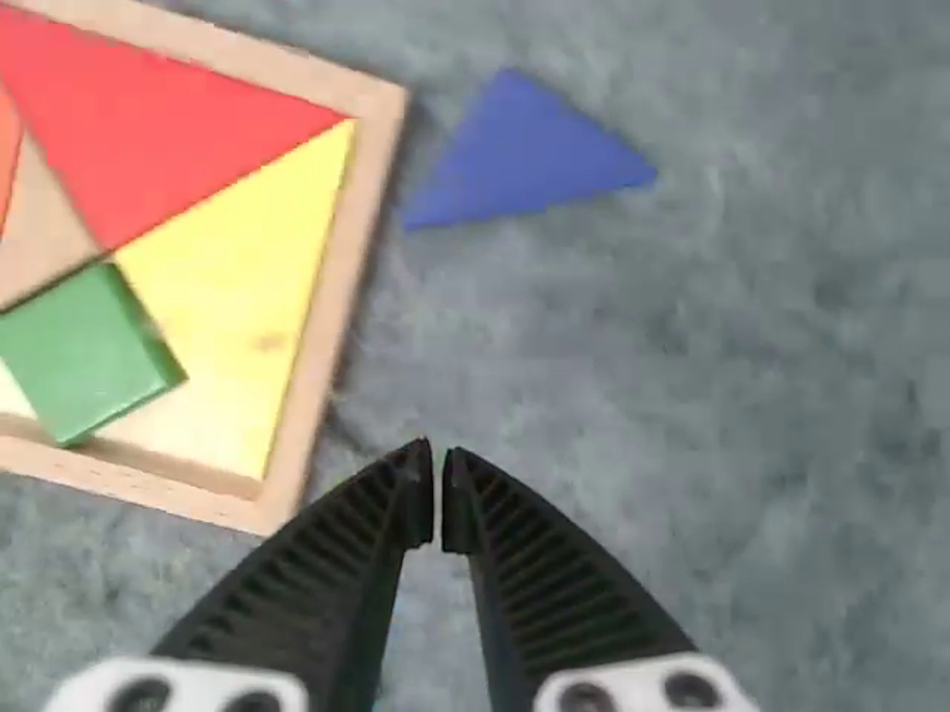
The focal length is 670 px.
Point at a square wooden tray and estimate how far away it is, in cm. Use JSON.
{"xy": [346, 284], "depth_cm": 17.1}
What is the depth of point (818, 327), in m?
0.181
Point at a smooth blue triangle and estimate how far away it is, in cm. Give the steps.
Position in the image: (521, 147)
Endpoints: (509, 68), (531, 212)
Size in pixels = √((531 − 509)² + (212 − 68)²) = 146 px
Actual size ≈ 3.5 cm
Depth = focal length × actual size / size in pixels = 670 × 3.5 / 146 = 16.1 cm
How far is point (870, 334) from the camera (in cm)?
18.1
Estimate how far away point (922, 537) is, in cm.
18.9
